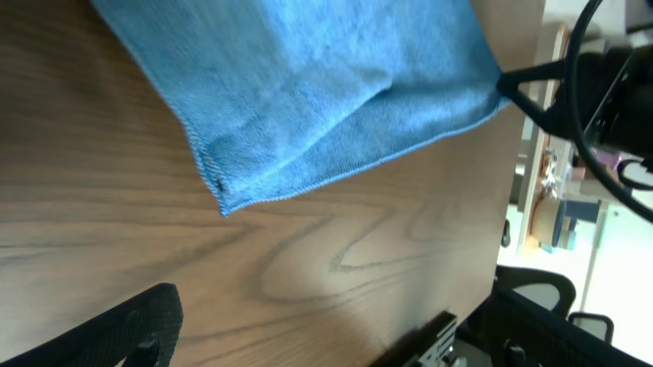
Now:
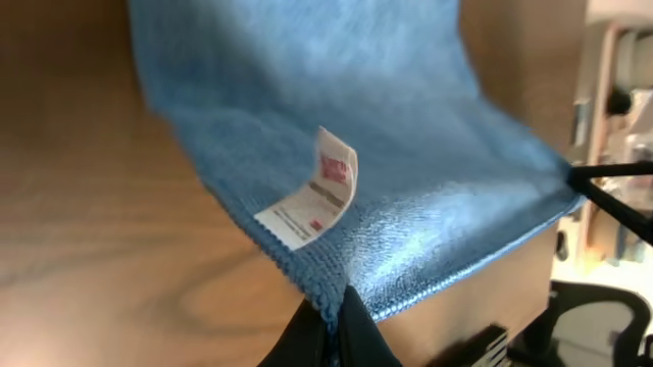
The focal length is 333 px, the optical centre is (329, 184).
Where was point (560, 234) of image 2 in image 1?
[506, 222]
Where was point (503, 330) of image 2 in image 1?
[453, 317]
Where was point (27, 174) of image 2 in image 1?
out of view
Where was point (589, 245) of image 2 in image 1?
[529, 233]
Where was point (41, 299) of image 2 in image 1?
out of view
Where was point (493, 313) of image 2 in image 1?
[444, 301]
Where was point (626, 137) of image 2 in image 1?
hidden
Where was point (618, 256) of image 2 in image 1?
[554, 244]
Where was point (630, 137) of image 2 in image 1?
hidden
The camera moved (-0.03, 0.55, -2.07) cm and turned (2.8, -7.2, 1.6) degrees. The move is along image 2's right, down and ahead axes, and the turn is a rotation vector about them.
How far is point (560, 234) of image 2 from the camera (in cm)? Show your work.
Match in image 1: (506, 222)
Lens distortion: small
Corrected for the turn = (506, 222) rotated by (-2.8, 7.2, -1.6) degrees = (567, 236)
Shift in x = 567 - 560 = 7 px, too small to triangulate
Depth ≈ 104.2 cm
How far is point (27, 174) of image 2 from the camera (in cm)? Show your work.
Match in image 1: out of view, so can't triangulate
Depth ≈ 14.0 cm
